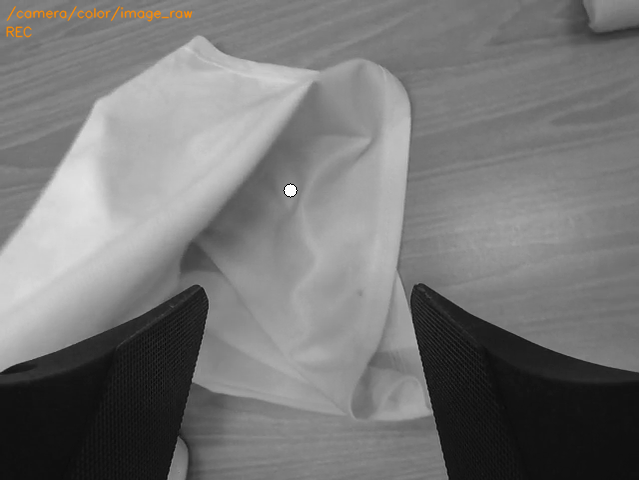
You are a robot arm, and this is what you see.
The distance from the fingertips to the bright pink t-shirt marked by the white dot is 123 mm.
